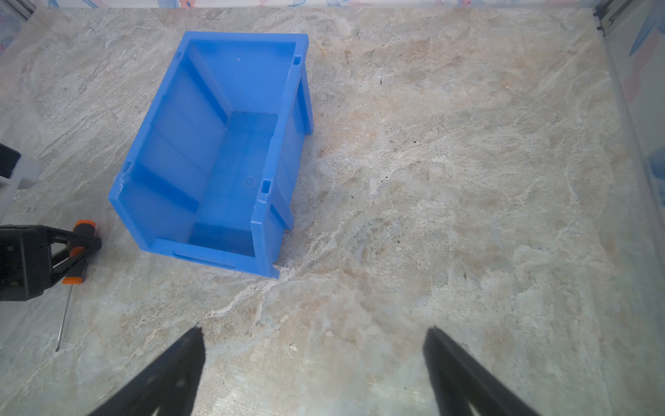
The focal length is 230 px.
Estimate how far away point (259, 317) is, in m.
0.274
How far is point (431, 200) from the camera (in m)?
0.295
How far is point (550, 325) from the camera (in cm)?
24.0
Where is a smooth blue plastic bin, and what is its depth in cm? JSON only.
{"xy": [199, 197], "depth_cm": 32.6}
